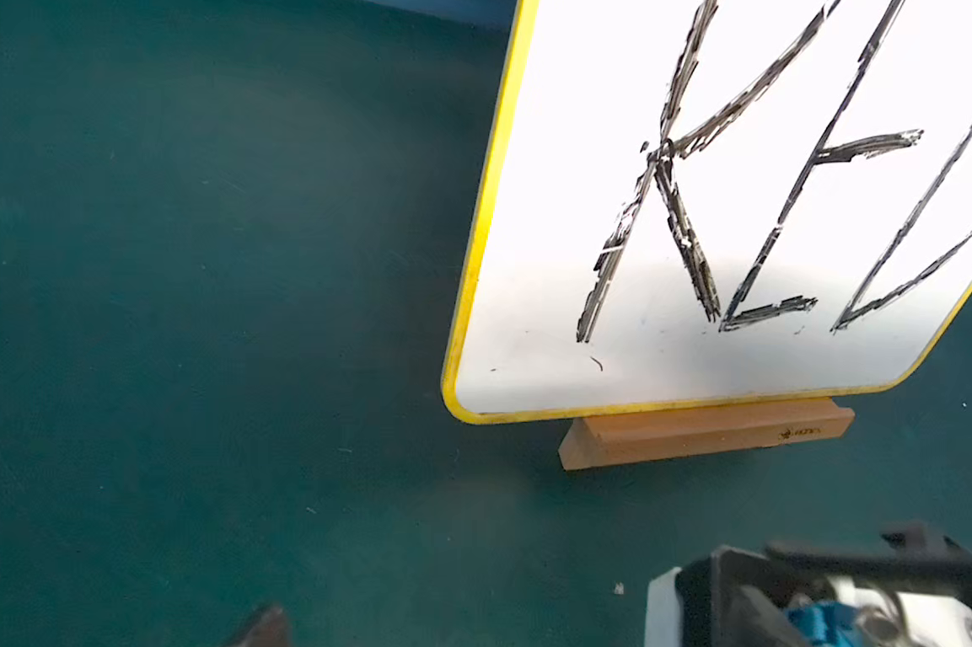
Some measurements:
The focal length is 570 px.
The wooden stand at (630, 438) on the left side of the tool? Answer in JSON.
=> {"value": false}
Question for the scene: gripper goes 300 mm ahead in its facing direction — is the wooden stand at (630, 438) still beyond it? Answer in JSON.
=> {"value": false}
